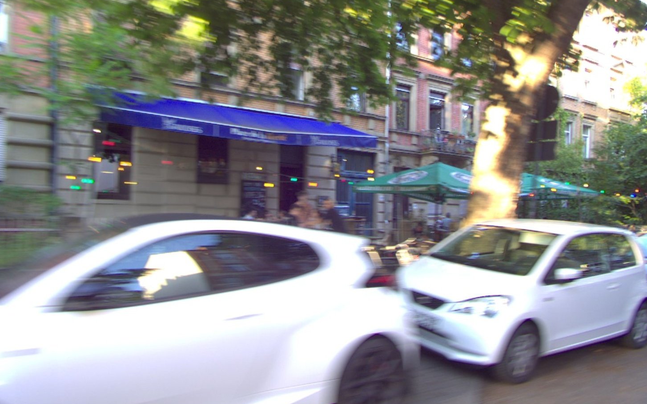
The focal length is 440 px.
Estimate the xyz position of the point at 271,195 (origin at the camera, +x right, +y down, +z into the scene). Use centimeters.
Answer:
(-193, -23, 1599)

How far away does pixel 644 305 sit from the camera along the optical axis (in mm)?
5789

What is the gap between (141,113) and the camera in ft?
36.1

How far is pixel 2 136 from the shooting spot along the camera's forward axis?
1130 centimetres

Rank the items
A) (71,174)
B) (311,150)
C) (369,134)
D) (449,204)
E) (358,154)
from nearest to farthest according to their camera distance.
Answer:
(71,174)
(369,134)
(311,150)
(358,154)
(449,204)

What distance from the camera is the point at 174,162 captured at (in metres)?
13.3

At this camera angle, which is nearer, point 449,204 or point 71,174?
point 71,174

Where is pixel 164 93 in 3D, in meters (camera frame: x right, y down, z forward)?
(-1.68, -1.10, 4.54)

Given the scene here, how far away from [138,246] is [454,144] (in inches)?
790

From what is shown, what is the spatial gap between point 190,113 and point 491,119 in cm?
856

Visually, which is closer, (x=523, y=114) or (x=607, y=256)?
(x=607, y=256)

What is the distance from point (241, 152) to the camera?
1532 cm

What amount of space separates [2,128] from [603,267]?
13611 millimetres

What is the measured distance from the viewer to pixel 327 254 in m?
3.26

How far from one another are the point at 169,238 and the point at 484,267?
3.30 metres

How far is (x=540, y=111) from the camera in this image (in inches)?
316

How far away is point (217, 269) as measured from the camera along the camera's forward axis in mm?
2825

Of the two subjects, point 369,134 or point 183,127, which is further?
point 369,134

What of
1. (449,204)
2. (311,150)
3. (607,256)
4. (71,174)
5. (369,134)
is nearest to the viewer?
(607,256)

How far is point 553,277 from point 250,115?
11419mm

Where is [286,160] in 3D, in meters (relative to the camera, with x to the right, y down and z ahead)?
(-1.45, -1.50, 16.69)

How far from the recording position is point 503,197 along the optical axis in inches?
277

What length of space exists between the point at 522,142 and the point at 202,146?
1312cm
